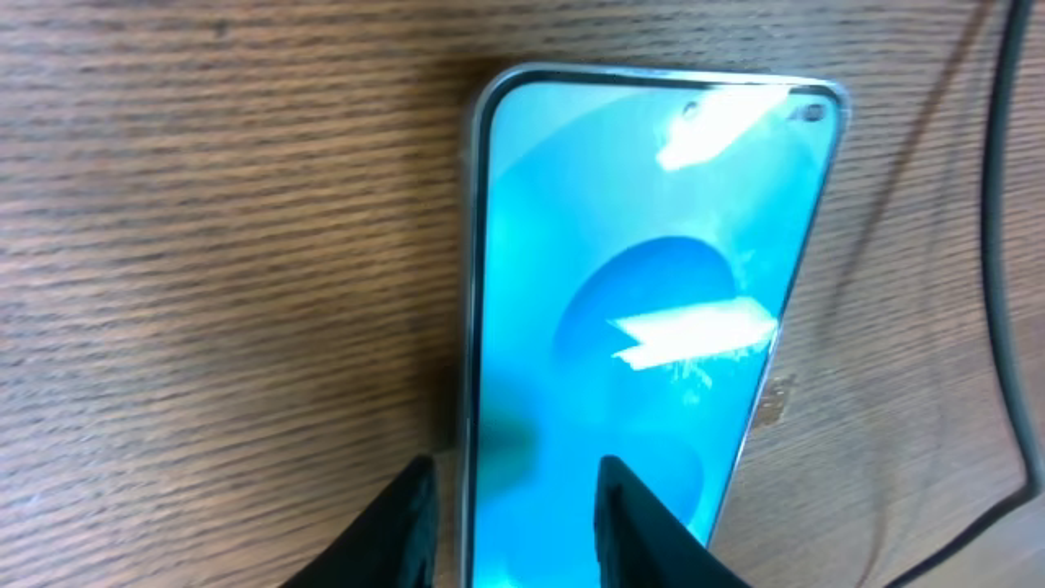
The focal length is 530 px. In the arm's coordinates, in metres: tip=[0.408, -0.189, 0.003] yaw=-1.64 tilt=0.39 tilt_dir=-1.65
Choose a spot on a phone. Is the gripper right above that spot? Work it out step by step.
Phone: at (647, 170)
Going straight down, the gripper lands at: (505, 459)
Gap right in the image ≈ 0.023 m
Gap up in the image ≈ 0.054 m
Image right, in the arm's axes = (cos(yaw), sin(yaw)) = (cos(-1.64), sin(-1.64)) = (-0.069, -0.998)
Image up, in the arm's axes = (-sin(yaw), cos(yaw)) = (0.998, -0.069)
Move = gap right * image right + gap up * image up = 0.023 * (-0.069, -0.998) + 0.054 * (0.998, -0.069) = (0.052, -0.027) m
New position = tip + move = (0.408, -0.189) + (0.052, -0.027) = (0.460, -0.216) m
Distance to move = sqrt(0.052^2 + (-0.027)^2) = 0.059 m
Lined up (within 0.02 m)? 0.059 >= 0.02, so no
